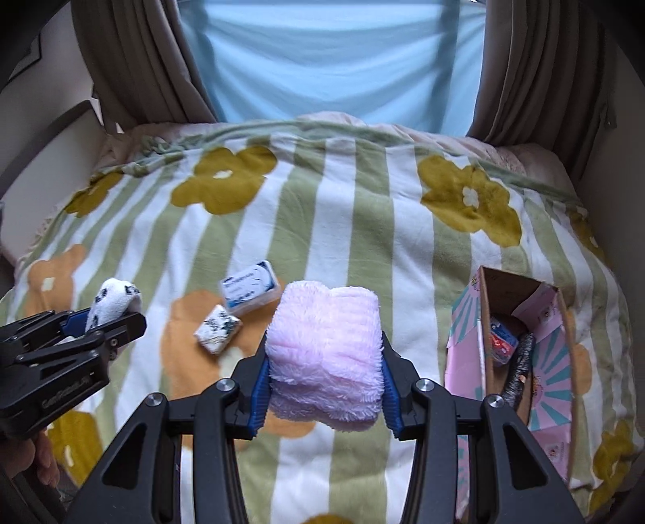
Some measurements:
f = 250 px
sensor-to-pixel column 124, row 256 distance (inches) ... 16.3
pixel column 155, row 224 range from camera (inches) ... 17.4
Euclidean pixel column 231, row 347–pixel column 124, row 256 (inches) ... 13.6
estimated depth of pixel column 188, row 186 (inches) ... 19.9
less depth (pixel column 331, row 239 vs pixel column 436, row 109) ... pixel column 331, row 239
measured depth of pixel column 287, row 369 (inches) ... 3.5
viewer distance to pixel column 231, row 347 (inches) ... 13.1
